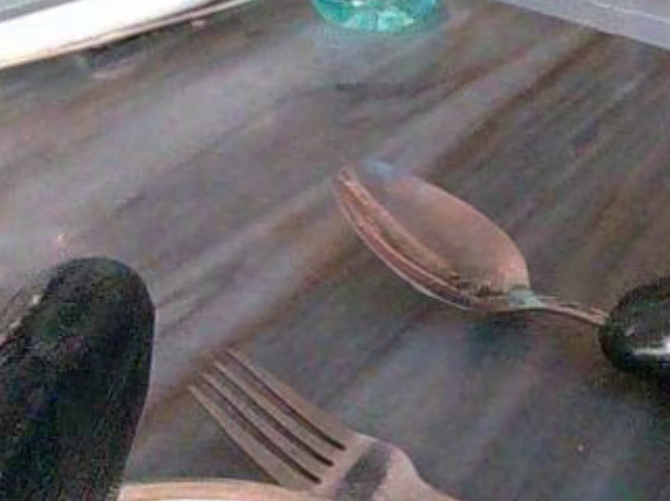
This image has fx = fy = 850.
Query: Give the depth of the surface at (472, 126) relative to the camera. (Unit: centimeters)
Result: 34.7 cm
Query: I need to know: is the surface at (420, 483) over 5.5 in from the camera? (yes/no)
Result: yes
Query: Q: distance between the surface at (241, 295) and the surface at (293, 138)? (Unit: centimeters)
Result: 9.9 cm
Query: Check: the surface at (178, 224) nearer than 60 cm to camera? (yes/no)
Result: yes
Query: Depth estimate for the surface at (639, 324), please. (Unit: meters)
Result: 0.215 m
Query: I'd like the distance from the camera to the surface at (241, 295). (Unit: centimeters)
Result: 26.7 cm
